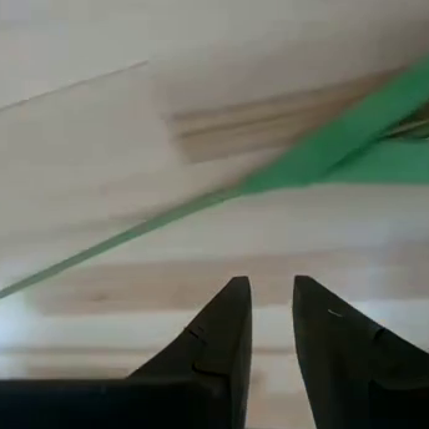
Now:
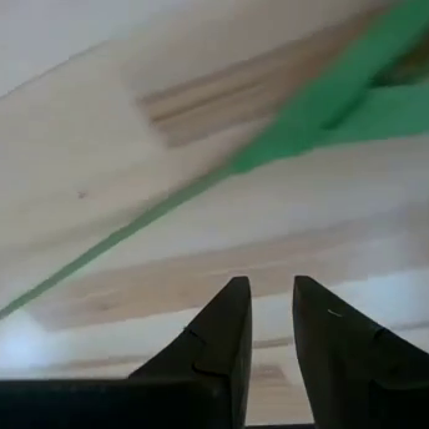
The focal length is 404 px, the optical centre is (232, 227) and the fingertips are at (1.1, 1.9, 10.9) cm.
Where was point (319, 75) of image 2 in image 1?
[335, 120]
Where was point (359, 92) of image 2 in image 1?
[369, 140]
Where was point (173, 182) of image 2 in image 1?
[186, 194]
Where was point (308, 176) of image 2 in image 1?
[314, 204]
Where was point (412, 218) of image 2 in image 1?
[402, 254]
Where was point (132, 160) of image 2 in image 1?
[151, 169]
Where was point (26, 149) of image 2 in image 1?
[52, 146]
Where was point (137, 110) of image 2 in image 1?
[164, 126]
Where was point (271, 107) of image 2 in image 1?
[289, 140]
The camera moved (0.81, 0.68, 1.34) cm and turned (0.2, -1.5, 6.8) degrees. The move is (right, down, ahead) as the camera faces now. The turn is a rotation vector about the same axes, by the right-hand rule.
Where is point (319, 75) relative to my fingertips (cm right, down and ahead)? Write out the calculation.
In image 1: (335, 120)
Lens distortion: small
Corrected for the turn = (335, 120) rotated by (-0.2, 1.5, -6.8) degrees = (333, 109)
Disparity in y = 109 - 75 = 34 px
Pixels from centre = 109 - 227 = -118 px
Depth = (focal length * move down - pixels from centre * move ahead) / disparity = (404 * 0.68 - (-118) * 1.34) / 34 = (274.72 - (-158.12)) / 34 = 432.84 / 34 = 12.7 cm
Right of the camera = (x - centre x) * depth / focal length = (319 - 232) * 12.7 / 404 = 2.7 cm
Down from the camera = (y - centre y) * depth / focal length = (75 - 227) * 12.7 / 404 = -4.8 cm
Offset = (right, down, depth) - fingertips = (2.7, -4.8, 12.7) - (1.1, 1.9, 10.9) = (1.6, -6.7, 1.8) cm
Is that point where the fingertips would close? no
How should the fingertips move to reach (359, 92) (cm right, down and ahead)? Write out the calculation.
In image 1: (369, 140)
Lens distortion: small
Corrected for the turn = (369, 140) rotated by (-0.2, 1.5, -6.8) degrees = (369, 124)
Disparity in y = 124 - 92 = 32 px
Pixels from centre = 124 - 227 = -103 px
Depth = (focal length * move down - pixels from centre * move ahead) / disparity = (404 * 0.68 - (-103) * 1.34) / 32 = (274.72 - (-138.02)) / 32 = 412.74 / 32 = 12.9 cm
Right of the camera = (x - centre x) * depth / focal length = (359 - 232) * 12.9 / 404 = 4.1 cm
Down from the camera = (y - centre y) * depth / focal length = (92 - 227) * 12.9 / 404 = -4.3 cm
Offset = (right, down, depth) - fingertips = (4.1, -4.3, 12.9) - (1.1, 1.9, 10.9) = (3.0, -6.2, 2.0) cm
Is that point where the fingertips would close? no
